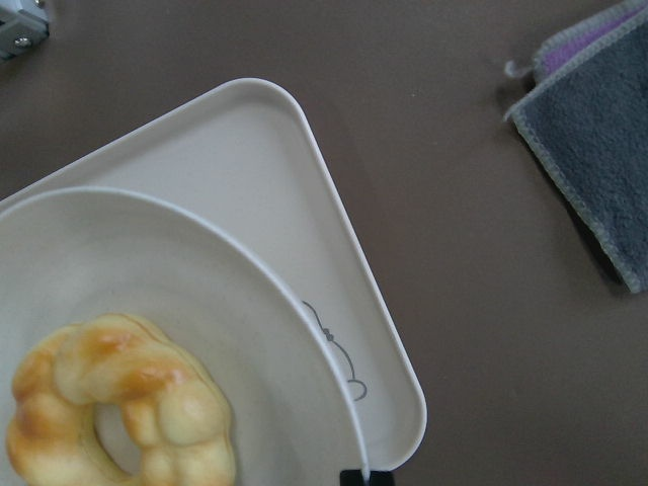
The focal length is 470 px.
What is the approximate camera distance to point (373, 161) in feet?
0.823

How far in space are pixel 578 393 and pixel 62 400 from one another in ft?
0.797

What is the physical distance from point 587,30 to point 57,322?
0.285m

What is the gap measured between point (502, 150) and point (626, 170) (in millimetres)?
56

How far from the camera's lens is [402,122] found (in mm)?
247

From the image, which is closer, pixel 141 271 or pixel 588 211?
pixel 141 271

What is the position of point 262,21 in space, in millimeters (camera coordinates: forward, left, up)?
(258, 35, 121)

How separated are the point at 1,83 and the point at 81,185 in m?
0.086

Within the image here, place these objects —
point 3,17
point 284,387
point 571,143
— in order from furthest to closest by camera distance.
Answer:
1. point 3,17
2. point 571,143
3. point 284,387

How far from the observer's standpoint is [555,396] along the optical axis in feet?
0.790

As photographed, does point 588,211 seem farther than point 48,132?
No

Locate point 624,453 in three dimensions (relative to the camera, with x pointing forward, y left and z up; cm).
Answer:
(23.6, -15.1, -10.7)

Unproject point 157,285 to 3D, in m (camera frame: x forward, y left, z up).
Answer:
(0.203, 0.073, -0.019)

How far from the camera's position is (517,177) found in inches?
9.36

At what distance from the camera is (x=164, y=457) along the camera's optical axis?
7.07 inches

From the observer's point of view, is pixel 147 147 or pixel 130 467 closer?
pixel 130 467

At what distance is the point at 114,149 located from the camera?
0.275 meters

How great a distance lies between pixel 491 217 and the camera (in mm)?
241

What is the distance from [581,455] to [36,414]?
0.257 metres

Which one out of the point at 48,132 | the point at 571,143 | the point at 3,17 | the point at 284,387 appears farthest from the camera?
the point at 48,132

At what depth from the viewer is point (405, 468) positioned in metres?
0.258

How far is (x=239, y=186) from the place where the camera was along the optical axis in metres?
0.265

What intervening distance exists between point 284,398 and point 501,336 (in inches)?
4.80
